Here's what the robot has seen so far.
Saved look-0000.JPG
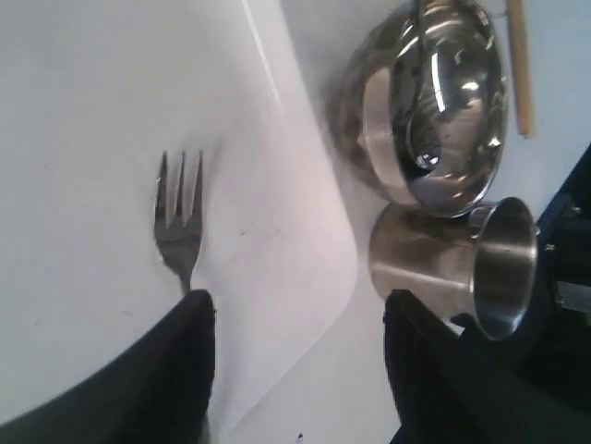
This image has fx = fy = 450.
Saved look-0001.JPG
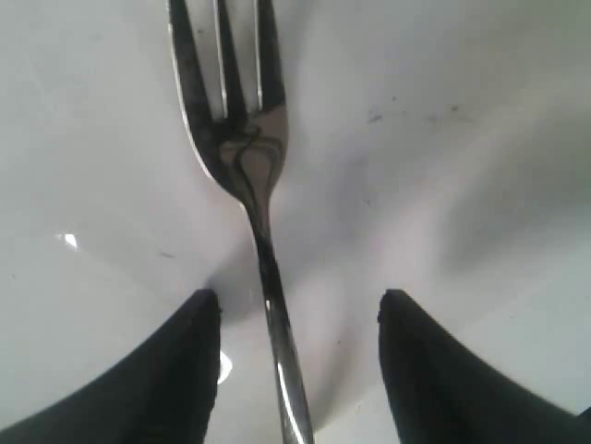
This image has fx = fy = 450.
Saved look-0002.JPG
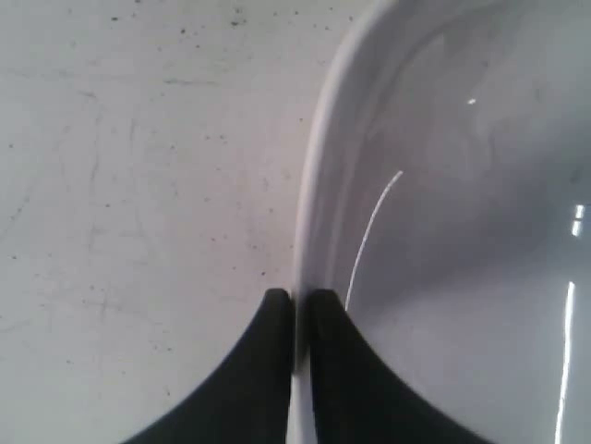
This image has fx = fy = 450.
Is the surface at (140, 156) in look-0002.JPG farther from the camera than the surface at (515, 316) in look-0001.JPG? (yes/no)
no
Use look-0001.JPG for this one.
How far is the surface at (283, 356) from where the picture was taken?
about 0.127 m
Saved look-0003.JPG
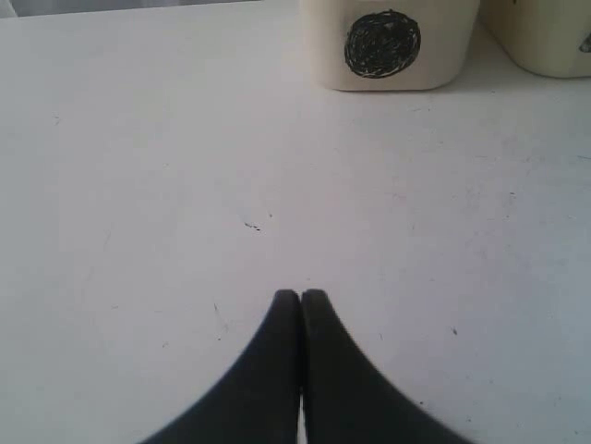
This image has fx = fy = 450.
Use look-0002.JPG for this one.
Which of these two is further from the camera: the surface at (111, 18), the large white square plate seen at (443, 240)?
the large white square plate seen at (443, 240)
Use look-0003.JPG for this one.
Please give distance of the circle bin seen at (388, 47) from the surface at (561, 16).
about 0.155 m
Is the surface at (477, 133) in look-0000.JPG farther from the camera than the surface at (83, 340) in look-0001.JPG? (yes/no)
yes
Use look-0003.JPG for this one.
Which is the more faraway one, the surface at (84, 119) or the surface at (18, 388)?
the surface at (84, 119)
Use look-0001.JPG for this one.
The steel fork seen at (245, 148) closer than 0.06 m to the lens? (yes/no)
no
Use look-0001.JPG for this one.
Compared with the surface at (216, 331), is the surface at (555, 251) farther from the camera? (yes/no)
yes
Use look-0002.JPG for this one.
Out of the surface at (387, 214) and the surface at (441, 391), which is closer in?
the surface at (387, 214)
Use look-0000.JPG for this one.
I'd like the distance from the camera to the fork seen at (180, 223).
about 0.200 m
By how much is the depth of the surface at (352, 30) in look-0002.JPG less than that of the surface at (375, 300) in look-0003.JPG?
0.151 m
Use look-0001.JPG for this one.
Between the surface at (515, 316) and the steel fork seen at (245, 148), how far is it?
about 0.124 m
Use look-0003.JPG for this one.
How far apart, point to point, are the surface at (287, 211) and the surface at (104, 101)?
about 0.266 m
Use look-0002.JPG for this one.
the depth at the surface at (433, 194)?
about 0.130 m
